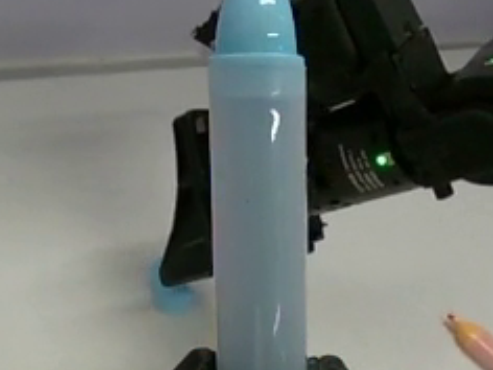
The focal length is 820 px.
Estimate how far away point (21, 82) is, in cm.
70.2
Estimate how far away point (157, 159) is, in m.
0.684
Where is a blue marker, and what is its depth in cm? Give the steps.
Pixel: (257, 70)
Opposite edges: (214, 224), (306, 224)
Apparent span = 306 − 214 = 92 px
True span ≈ 1.4 cm
Distance = focal length × true span ÷ apparent span = 820 × 1.4 ÷ 92 = 12.5 cm
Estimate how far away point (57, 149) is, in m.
0.656
